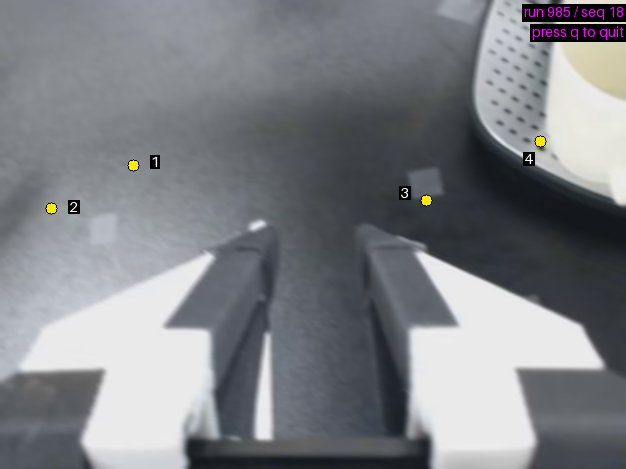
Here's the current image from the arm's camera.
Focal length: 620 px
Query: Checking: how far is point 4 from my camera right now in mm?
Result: The camera depth at point 4 is 347 mm.
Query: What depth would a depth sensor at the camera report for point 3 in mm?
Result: From the viewpoint of this photo, point 3 is 382 mm away.
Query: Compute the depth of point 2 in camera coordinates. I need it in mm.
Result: Point 2 is at a depth of 429 mm.
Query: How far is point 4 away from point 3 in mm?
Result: Between point 4 and point 3, the distance is 73 mm.
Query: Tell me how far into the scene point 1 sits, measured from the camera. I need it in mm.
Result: Point 1 is at a depth of 430 mm.
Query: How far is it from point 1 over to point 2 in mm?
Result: The 3D distance between point 1 and point 2 comes to 64 mm.
